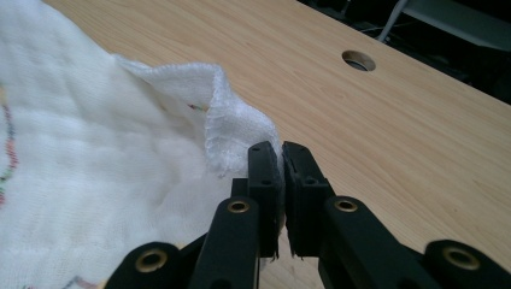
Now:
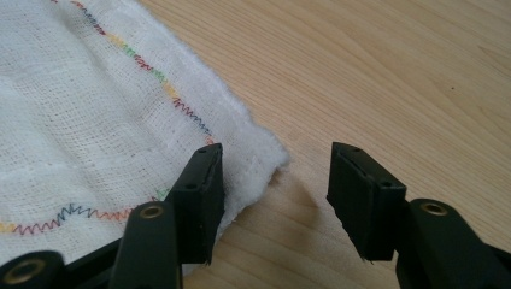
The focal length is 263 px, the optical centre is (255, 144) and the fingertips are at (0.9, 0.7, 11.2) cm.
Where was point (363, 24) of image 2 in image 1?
[389, 158]
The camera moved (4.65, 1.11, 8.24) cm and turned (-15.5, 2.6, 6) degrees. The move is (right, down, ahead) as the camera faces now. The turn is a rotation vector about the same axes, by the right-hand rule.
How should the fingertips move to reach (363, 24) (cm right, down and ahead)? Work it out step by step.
In image 1: (389, 158)
Lens distortion: small
Without the rotation = (389, 158) rotated by (15.5, -2.6, -6) degrees = (375, 73)
Parallax in y = 73 - 24 = 49 px
Pixels from centre = 73 - 144 = -71 px
Depth = (focal length × move down - pixels from centre × move ahead) / parallax = (263 × 1.11 - (-71) × 8.24) / 49 = (291.93 - (-585.04)) / 49 = 876.97 / 49 = 17.9 cm
Right of the camera = (x - centre x) × depth / focal length = (363 - 255) × 17.9 / 263 = 7.4 cm
Down from the camera = (y - centre y) × depth / focal length = (24 - 144) × 17.9 / 263 = -8.2 cm
Offset = (right, down, depth) - fingertips = (7.4, -8.2, 17.9) - (0.9, 0.7, 11.2) = (6.5, -8.9, 6.7) cm
Would closing now pinch that exact spot? no
